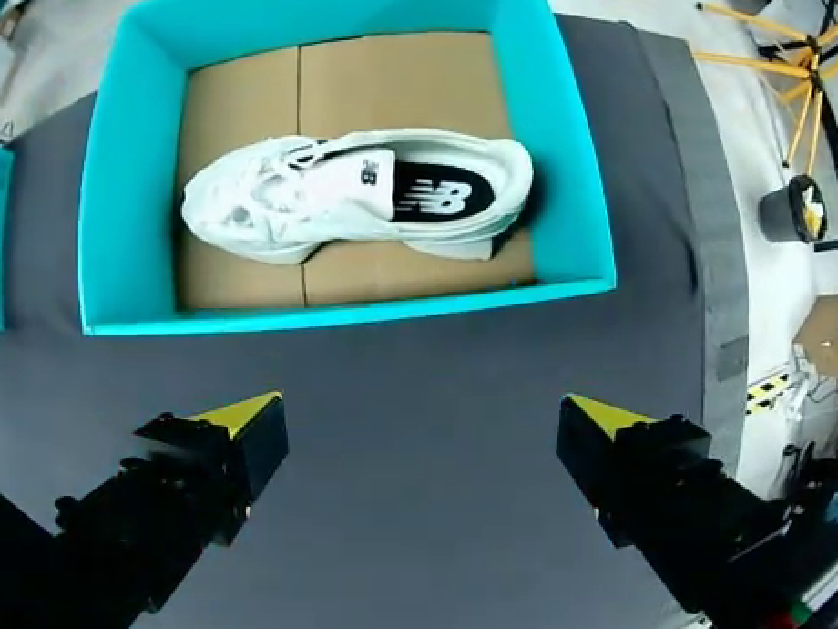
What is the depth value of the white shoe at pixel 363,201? It's about 9.6 inches away.
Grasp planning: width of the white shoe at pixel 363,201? Maybe 3.0 inches.
